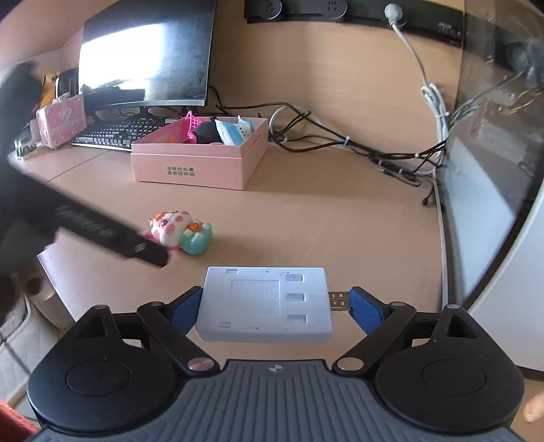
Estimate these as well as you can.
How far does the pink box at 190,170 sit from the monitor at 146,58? ~46.9 cm
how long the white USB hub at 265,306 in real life Probably 6.7 cm.
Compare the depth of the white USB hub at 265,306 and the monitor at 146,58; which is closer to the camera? The white USB hub.
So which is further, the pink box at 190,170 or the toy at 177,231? I'd go with the pink box.
